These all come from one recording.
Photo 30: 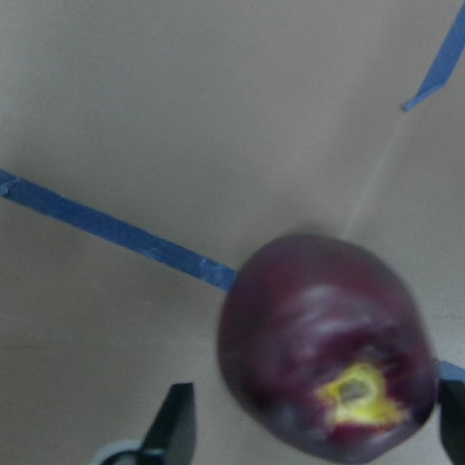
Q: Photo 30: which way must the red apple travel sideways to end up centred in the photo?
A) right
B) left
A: B
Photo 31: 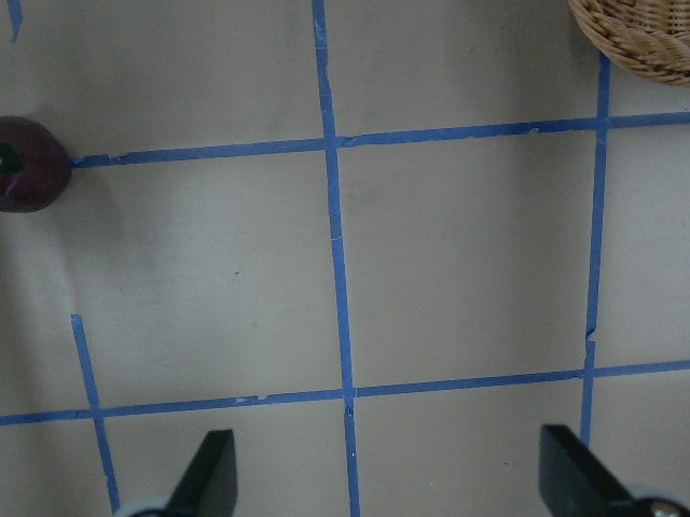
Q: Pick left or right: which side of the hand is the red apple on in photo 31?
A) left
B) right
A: A
